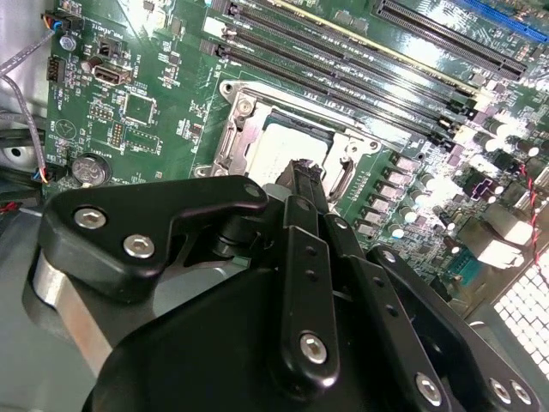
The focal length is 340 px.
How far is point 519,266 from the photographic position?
0.711 ft

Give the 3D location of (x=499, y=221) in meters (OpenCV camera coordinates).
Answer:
(0.147, 0.011, 0.219)

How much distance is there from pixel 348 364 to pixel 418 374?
14 millimetres

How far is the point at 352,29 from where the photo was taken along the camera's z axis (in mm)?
177

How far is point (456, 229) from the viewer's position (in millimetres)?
240

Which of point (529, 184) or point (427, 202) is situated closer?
point (529, 184)

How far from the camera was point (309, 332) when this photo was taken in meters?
0.067

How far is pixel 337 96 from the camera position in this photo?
19.3 centimetres

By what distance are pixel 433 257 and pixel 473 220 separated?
0.131 ft

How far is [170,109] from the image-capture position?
198mm

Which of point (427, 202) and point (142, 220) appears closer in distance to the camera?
point (142, 220)

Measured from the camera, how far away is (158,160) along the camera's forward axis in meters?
0.214

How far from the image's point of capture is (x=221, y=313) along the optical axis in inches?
2.79

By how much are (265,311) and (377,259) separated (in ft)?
0.174

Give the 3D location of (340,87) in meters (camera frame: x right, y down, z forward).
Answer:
(0.037, -0.066, 0.190)

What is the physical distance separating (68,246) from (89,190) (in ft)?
0.057

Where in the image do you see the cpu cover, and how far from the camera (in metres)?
(233, 142), 0.202 metres

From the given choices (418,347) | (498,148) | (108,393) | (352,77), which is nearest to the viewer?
(108,393)
